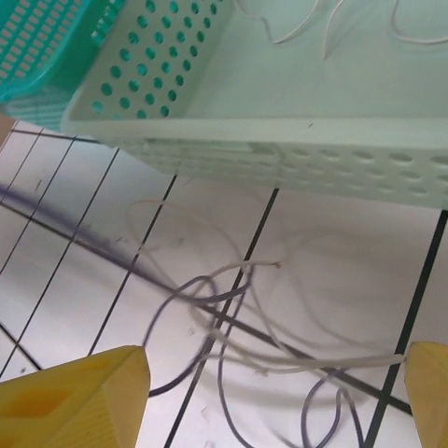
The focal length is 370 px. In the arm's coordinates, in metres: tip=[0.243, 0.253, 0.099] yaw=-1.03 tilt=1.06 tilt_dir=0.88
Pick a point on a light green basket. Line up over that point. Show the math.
Light green basket: pixel (392, 120)
Spot straight below the gripper: (379, 389)
Gap right in the picture ≈ 0.040 m
Gap up in the picture ≈ 0.065 m
Picture right, in the arm's axes = (cos(yaw), sin(yaw)) = (cos(-1.03), sin(-1.03)) = (0.515, -0.857)
Picture up, in the arm's axes = (-sin(yaw), cos(yaw)) = (0.857, 0.515)
Move = gap right * picture right + gap up * picture up = 0.040 * (0.515, -0.857) + 0.065 * (0.857, 0.515) = (0.076, -0.001) m
Target = tip + move = (0.243, 0.253) + (0.076, -0.001) = (0.319, 0.252) m
Length of the move = sqrt(0.076^2 + (-0.001)^2) = 0.076 m
Lined up to begin with (within 0.02 m)? 0.076 >= 0.02, so no
